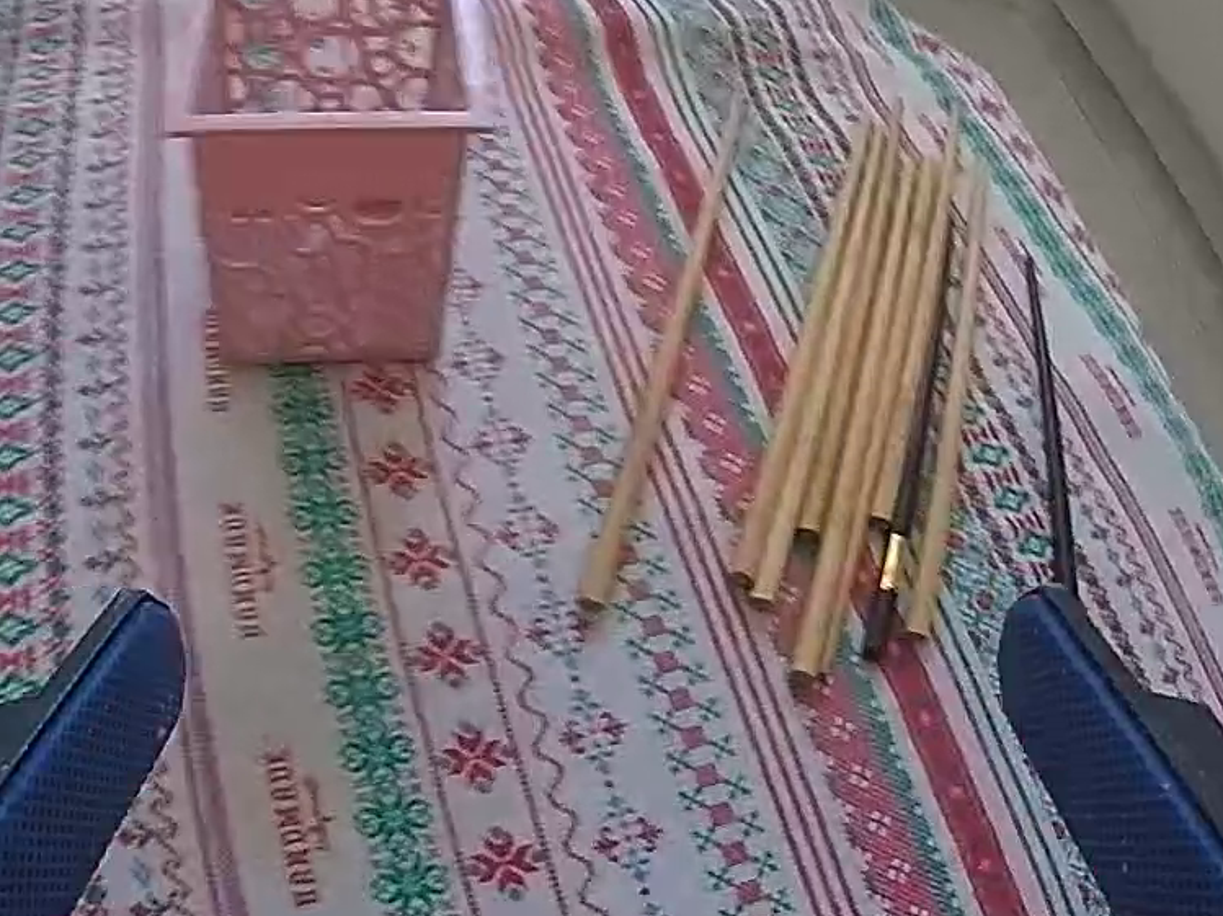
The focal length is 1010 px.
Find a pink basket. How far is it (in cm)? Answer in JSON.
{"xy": [366, 188], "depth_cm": 24.6}
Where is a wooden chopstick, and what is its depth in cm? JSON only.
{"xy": [601, 564], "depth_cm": 27.5}
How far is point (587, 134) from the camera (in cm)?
39.2
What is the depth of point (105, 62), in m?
0.368
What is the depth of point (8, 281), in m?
0.296
